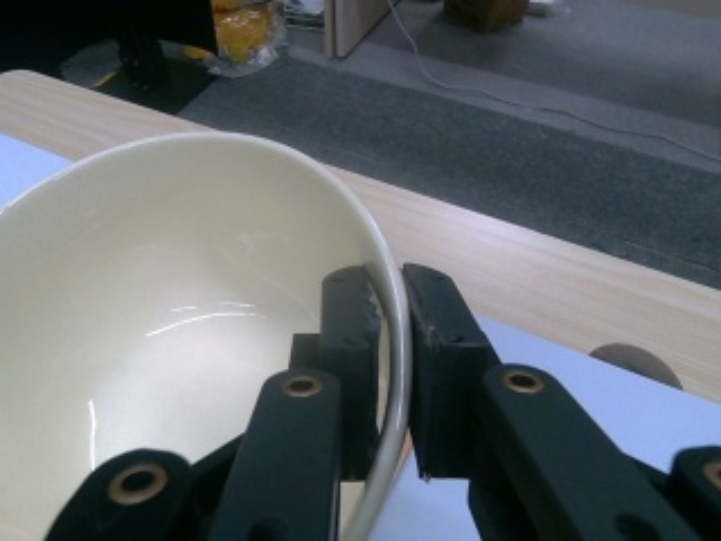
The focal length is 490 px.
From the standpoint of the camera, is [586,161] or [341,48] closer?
[586,161]

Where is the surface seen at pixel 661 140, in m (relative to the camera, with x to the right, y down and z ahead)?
(0.826, -0.357, 1.380)

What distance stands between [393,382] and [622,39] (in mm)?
2027

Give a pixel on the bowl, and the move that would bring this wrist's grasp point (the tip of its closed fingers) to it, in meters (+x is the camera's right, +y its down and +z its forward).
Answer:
(131, 339), offset (-0.086, 0.016, 0.059)

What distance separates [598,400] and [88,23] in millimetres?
1516

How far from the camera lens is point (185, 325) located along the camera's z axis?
0.18 metres

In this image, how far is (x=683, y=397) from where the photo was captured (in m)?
0.23

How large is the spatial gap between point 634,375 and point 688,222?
1175 millimetres

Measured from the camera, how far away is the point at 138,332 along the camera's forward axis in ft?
0.57

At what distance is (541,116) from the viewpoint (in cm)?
144.1

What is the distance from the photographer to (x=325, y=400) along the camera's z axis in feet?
0.22

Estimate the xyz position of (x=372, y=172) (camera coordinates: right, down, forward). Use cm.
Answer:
(3.1, -25.6, 128.6)

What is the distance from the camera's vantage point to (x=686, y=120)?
4.714 ft

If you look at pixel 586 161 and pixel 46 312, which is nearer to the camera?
pixel 46 312

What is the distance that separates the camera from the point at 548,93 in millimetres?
1514

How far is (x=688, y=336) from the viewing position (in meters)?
0.27

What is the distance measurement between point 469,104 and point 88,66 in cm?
111.9

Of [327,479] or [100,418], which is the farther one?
[100,418]
